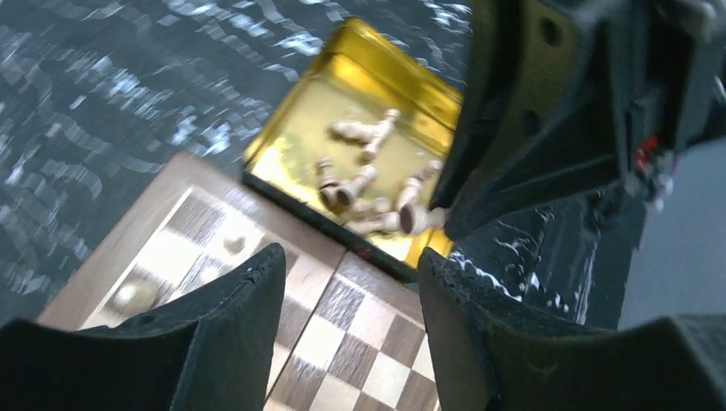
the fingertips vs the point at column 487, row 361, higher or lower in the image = higher
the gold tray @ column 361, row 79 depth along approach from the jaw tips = 0.25 m
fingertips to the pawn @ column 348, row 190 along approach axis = 0.12 m
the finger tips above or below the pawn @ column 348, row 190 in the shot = below
